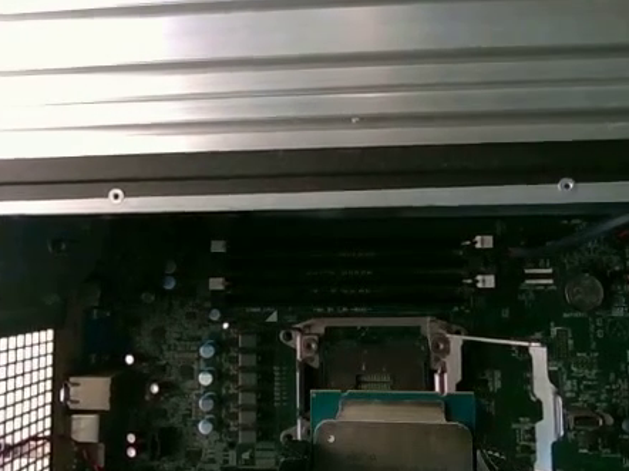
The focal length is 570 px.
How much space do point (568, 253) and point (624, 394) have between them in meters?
0.079

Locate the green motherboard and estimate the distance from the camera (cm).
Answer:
(180,343), 32.5 cm

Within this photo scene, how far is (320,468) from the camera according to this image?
157mm

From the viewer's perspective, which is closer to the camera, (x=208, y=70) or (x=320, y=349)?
(x=320, y=349)

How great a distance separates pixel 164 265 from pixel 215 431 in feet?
0.319

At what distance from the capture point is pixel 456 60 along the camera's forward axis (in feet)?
1.122

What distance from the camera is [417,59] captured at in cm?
34.4

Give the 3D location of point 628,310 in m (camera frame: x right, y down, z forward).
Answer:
(0.169, 0.040, 0.303)

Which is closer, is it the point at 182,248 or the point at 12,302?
the point at 12,302

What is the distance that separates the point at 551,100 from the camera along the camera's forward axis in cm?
33.6

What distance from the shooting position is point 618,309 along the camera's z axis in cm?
30.3

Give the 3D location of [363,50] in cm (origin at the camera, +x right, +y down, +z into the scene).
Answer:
(3.1, -11.6, 34.8)

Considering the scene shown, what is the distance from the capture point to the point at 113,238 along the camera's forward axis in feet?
1.088

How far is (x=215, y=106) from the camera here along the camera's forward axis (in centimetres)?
35.5

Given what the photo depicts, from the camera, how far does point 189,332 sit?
1.065 feet

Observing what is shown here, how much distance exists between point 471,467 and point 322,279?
174mm

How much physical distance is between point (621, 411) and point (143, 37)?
0.358 meters
